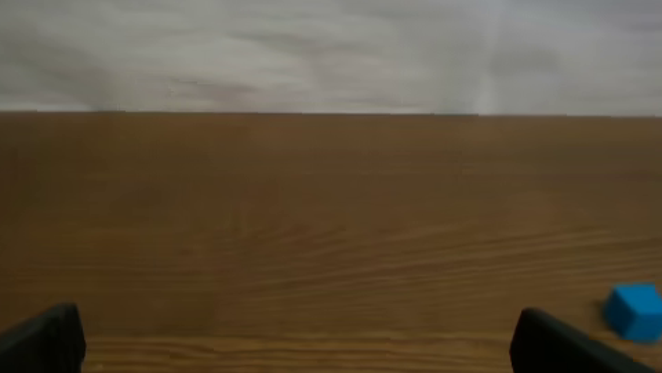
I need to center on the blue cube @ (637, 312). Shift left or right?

right

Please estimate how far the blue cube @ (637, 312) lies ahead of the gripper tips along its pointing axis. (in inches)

6.5 inches

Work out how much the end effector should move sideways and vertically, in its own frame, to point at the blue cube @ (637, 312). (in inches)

8.6 inches right, then 5.6 inches down

